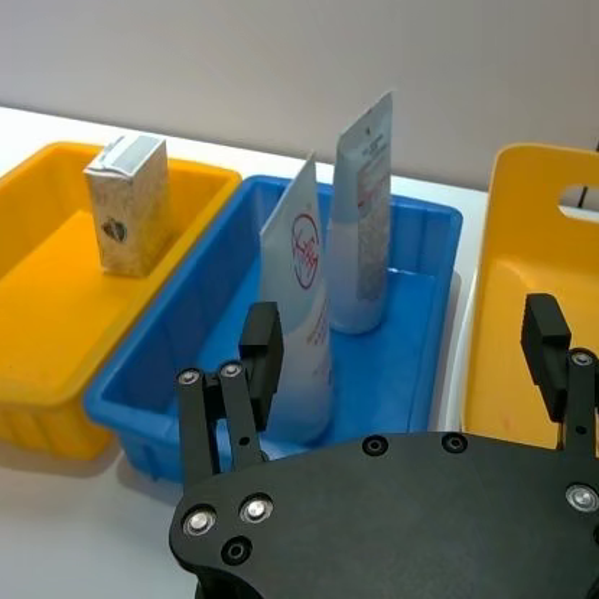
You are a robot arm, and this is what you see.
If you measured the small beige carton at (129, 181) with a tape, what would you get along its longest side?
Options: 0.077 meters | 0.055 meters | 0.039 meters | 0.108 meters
0.108 meters

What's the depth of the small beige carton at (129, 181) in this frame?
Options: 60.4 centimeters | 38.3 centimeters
38.3 centimeters

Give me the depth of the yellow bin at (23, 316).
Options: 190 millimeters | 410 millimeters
410 millimeters

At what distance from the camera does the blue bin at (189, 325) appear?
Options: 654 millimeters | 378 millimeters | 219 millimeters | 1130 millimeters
378 millimeters

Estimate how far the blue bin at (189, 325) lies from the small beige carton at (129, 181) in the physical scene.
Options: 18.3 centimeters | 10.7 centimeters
10.7 centimeters

